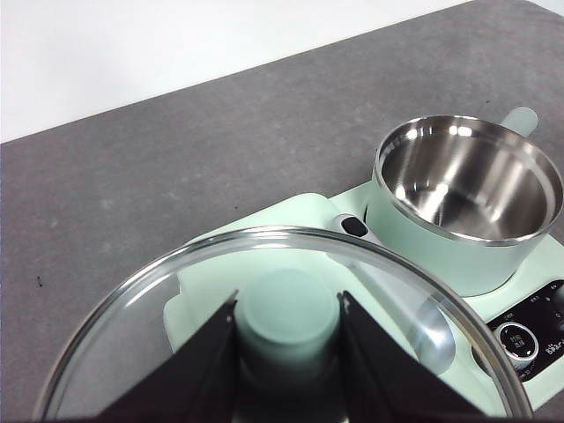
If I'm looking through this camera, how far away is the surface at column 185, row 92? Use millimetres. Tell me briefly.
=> Measured from the camera, the surface at column 185, row 92 is 676 millimetres away.
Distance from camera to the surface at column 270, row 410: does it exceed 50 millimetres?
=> Yes.
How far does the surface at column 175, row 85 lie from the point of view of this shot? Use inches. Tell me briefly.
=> The surface at column 175, row 85 appears at a camera distance of 26.4 inches.
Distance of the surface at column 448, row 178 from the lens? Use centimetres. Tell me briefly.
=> The camera is separated from the surface at column 448, row 178 by 42.7 centimetres.
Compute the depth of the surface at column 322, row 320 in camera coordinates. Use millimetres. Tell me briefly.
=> The surface at column 322, row 320 sits 105 millimetres from the camera.
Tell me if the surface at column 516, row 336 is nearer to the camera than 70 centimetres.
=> Yes.
